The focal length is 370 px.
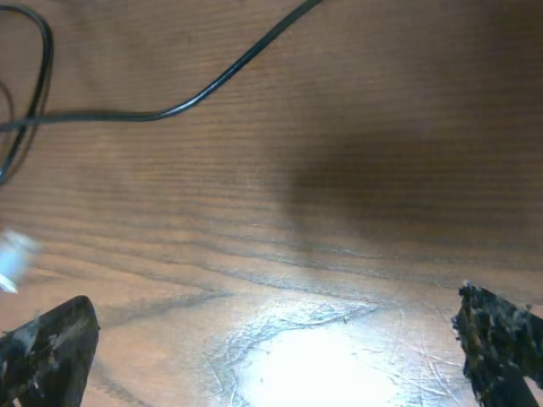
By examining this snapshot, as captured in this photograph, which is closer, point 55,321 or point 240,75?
point 55,321

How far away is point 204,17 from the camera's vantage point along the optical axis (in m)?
0.211

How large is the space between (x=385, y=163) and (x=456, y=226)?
0.138 feet

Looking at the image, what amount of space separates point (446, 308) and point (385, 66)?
4.55 inches

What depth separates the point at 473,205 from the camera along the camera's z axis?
160 millimetres

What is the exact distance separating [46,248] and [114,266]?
5.5 cm

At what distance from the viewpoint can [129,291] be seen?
8.29 inches

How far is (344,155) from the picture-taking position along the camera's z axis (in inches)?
7.05

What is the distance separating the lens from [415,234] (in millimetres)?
166

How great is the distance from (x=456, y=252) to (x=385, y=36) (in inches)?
4.24

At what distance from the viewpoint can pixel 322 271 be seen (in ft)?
0.583

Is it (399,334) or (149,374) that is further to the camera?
(149,374)

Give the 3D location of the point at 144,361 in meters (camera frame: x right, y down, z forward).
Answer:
(-0.071, 0.088, 0.204)

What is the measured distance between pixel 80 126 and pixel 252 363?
0.179 metres

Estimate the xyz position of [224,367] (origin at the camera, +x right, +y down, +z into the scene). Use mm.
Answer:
(-24, 85, 189)

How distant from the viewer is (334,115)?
0.182 metres

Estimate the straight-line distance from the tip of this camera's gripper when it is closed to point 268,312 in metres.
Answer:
0.091

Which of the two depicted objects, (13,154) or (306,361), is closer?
(306,361)

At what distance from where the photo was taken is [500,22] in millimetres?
163

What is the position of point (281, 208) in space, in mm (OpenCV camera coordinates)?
(5, 3, 187)

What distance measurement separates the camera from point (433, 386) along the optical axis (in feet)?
0.521

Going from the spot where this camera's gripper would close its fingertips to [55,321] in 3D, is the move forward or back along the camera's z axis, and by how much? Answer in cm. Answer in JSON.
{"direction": "back", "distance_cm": 1.7}

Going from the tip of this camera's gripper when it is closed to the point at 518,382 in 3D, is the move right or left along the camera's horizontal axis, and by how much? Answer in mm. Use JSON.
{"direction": "right", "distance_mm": 55}

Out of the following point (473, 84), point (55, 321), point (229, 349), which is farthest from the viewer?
point (229, 349)

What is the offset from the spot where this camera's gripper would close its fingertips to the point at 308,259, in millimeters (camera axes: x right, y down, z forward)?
(19, -7, 85)

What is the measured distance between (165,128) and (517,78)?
0.582 ft

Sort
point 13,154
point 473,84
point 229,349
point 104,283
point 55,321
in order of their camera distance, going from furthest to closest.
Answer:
point 13,154
point 104,283
point 229,349
point 473,84
point 55,321
